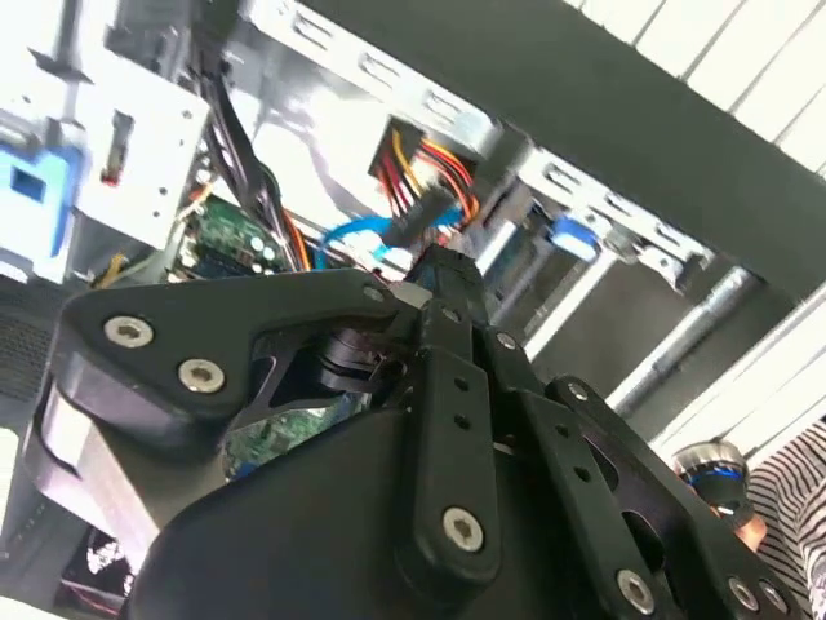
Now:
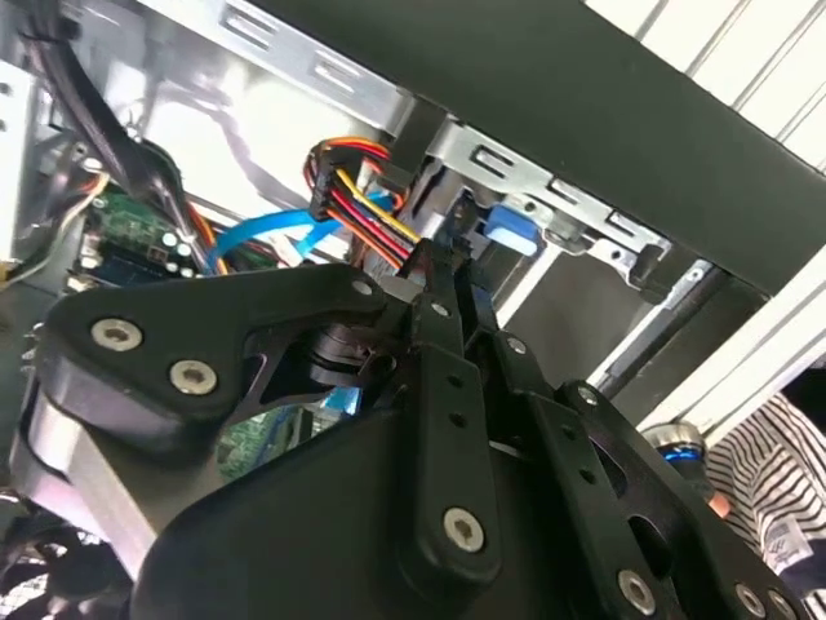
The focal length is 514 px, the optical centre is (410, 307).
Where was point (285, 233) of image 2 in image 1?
[361, 243]
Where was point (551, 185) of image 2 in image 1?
[609, 199]
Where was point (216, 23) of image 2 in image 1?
[354, 67]
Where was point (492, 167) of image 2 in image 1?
[560, 183]
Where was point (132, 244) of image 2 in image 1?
[223, 247]
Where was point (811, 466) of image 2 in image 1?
out of view
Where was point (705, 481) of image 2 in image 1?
[744, 502]
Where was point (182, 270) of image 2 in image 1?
[265, 271]
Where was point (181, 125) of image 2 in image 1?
[274, 145]
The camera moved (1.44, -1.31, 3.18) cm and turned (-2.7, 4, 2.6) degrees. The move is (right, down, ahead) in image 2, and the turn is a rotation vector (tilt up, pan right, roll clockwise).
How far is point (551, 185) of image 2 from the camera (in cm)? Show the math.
Match in image 1: (609, 199)
Lens distortion: small
Corrected for the turn = (609, 199) rotated by (2.7, -4, -2.6) degrees = (565, 168)
Parallax in y = 168 - 185 = -17 px
Pixels from centre = 168 - 307 = -139 px
Depth = (focal length * move down - pixels from centre * move ahead) / parallax = (514 * (-1.31) - (-139) * 3.18) / (-17) = (-673.34 - (-442.02)) / (-17) = -231.32 / (-17) = 13.6 cm
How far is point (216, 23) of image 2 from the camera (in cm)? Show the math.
Match in image 1: (354, 67)
Lens distortion: small
Corrected for the turn = (354, 67) rotated by (2.7, -4, -2.6) degrees = (304, 38)
Parallax in x = 304 - 216 = 88 px
Pixels from centre = 304 - 410 = -106 px
Depth = (focal length * move right - pixels from centre * move ahead) / parallax = (514 * 1.44 - (-106) * 3.18) / 88 = (740.16 - (-337.08)) / 88 = 1077.24 / 88 = 12.2 cm
